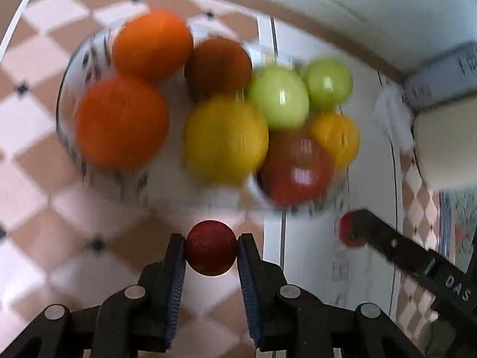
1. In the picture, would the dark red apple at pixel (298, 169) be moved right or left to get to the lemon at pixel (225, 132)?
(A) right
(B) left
B
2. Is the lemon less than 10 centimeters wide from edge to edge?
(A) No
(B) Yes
B
